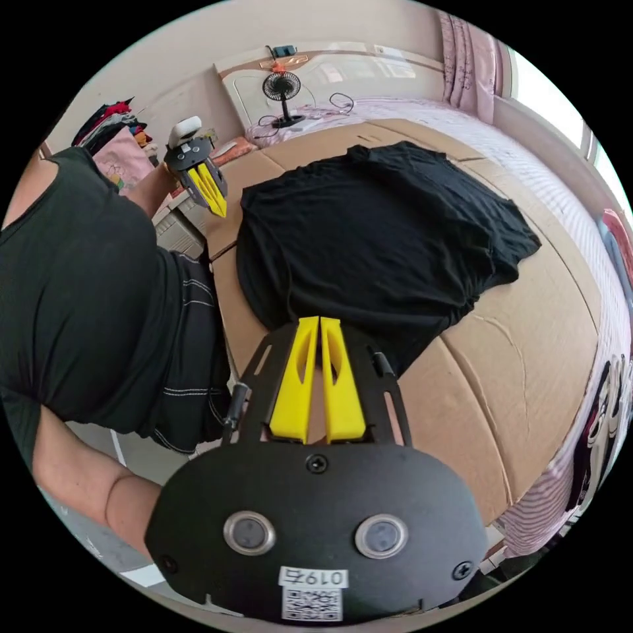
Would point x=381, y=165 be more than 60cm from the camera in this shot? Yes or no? No
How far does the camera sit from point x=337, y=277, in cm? Point x=337, y=277 sits about 27.9cm away.
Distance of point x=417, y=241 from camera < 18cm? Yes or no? No
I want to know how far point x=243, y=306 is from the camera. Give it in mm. 310mm.
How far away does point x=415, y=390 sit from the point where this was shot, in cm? Close to 21.3cm.
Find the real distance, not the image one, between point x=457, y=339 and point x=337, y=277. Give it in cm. I get 20.2cm.
